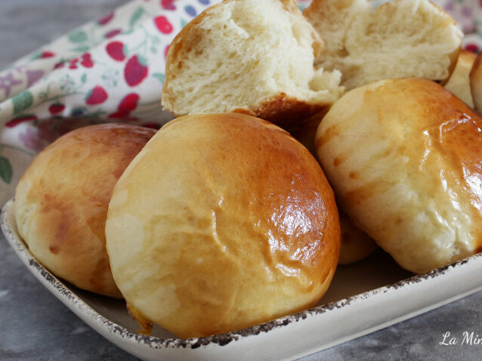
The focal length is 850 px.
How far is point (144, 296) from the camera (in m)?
0.313
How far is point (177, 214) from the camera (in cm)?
30.7
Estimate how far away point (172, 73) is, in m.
0.376
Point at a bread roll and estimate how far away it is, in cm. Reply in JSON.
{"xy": [221, 226], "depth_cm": 31.1}
